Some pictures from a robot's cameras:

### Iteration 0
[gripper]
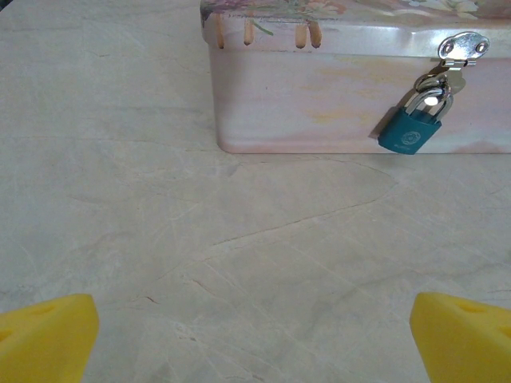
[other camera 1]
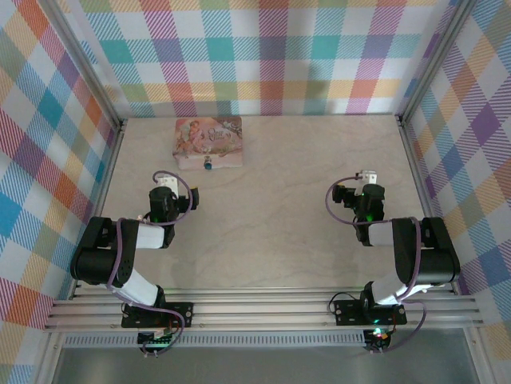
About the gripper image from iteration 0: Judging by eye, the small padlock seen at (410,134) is 18.0 centimeters from the camera.

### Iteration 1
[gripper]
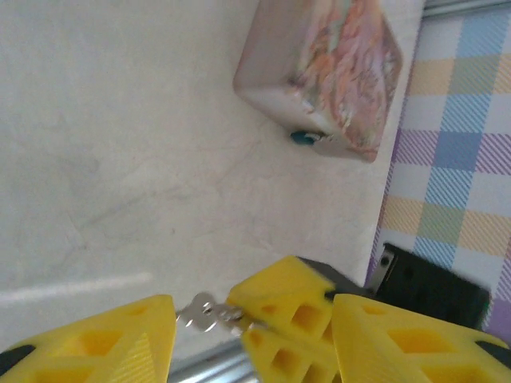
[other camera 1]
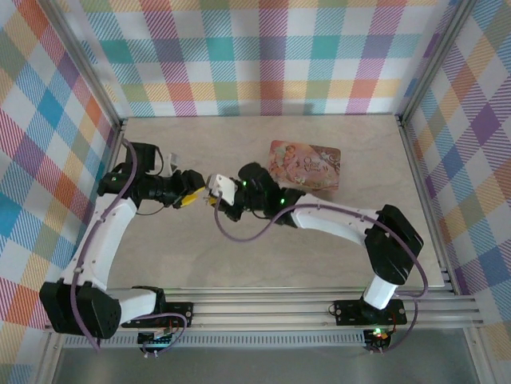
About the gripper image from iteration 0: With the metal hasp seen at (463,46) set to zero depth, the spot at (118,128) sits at 7.4 centimeters.
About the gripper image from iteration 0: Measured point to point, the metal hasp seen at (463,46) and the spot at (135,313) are 19.6 centimeters apart.

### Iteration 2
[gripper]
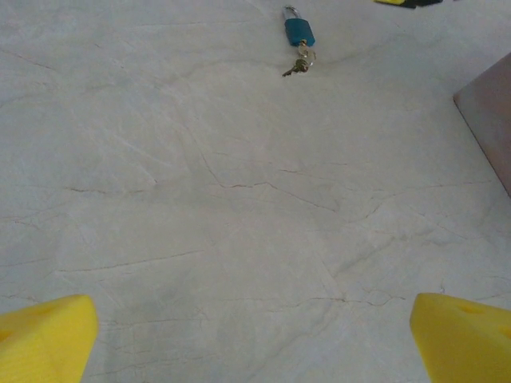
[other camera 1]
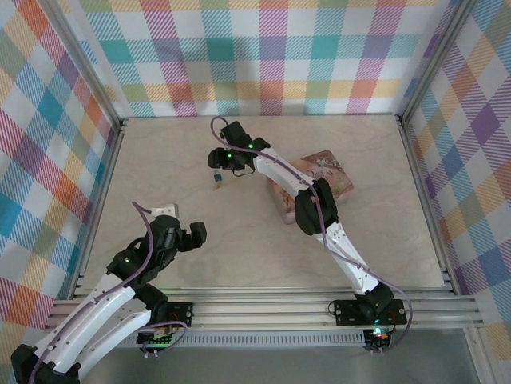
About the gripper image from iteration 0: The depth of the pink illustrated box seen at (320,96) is 16.9 centimeters.
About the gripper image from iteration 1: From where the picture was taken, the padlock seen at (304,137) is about 41.2 centimeters away.
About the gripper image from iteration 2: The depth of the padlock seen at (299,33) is 29.2 centimeters.
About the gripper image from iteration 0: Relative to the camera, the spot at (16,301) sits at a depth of 14.6 centimeters.
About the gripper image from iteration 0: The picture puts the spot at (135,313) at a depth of 14.4 centimeters.
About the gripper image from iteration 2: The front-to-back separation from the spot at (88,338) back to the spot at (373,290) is 14.4 centimeters.
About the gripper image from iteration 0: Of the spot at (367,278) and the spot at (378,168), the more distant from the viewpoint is the spot at (378,168).
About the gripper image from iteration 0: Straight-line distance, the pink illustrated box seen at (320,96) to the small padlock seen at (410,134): 5.9 centimeters.
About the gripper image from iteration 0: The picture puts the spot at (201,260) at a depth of 16.1 centimeters.
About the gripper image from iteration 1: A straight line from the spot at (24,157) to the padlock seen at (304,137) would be 30.3 centimeters long.
